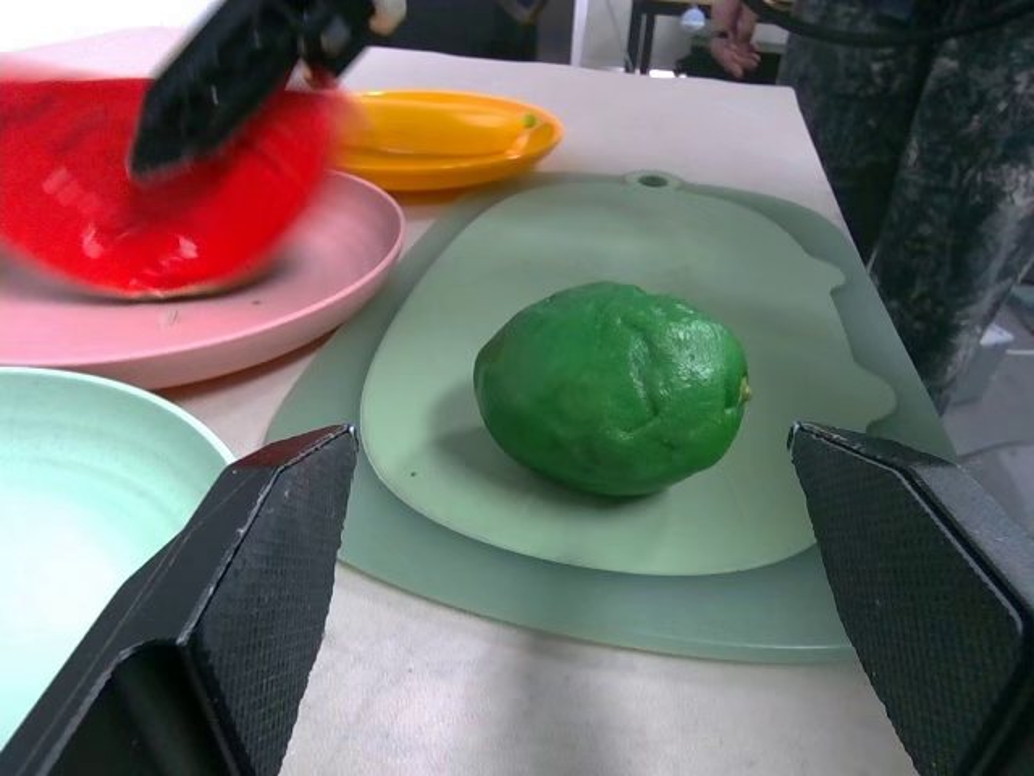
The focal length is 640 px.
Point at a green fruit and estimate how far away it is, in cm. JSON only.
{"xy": [611, 388], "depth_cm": 14.3}
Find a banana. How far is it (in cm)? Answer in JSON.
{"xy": [527, 120], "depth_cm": 42.9}
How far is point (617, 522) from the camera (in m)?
0.17
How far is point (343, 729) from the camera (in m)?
0.13
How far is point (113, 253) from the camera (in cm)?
24.7
